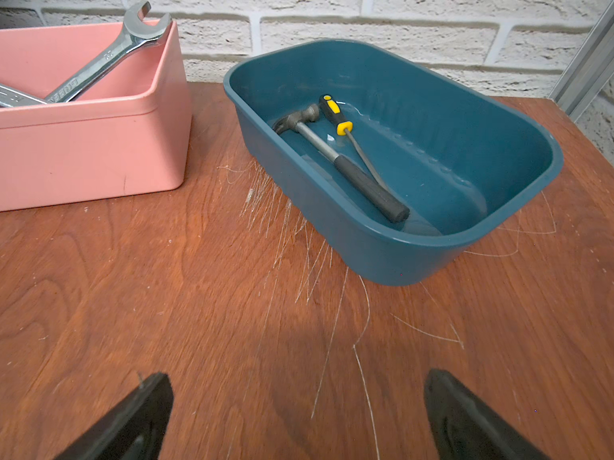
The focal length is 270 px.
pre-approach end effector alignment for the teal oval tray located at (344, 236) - 0.025m to the right, then 0.012m up
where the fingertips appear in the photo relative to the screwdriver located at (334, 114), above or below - below
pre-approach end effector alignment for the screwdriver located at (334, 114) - 0.032m to the right, then 0.068m up
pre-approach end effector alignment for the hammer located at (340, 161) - 0.033m to the right, then 0.035m up
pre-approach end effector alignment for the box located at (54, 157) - 0.189m to the left, then 0.048m up
